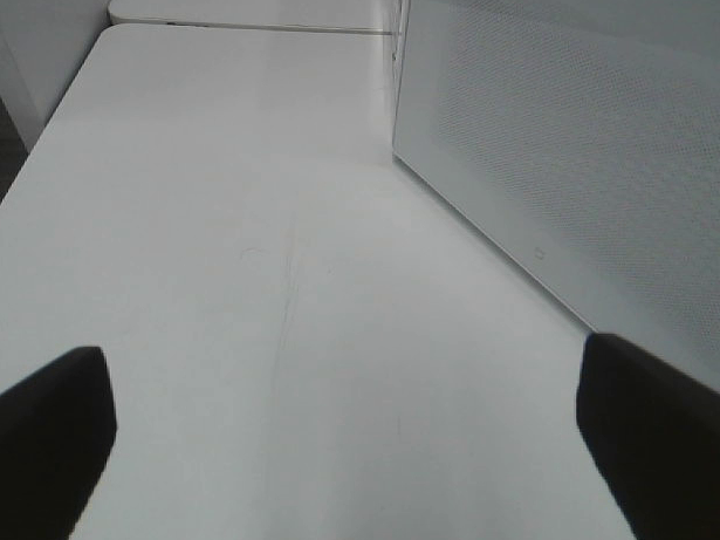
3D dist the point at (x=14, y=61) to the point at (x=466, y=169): 397 mm
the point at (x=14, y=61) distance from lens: 492 mm
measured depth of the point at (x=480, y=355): 409 mm
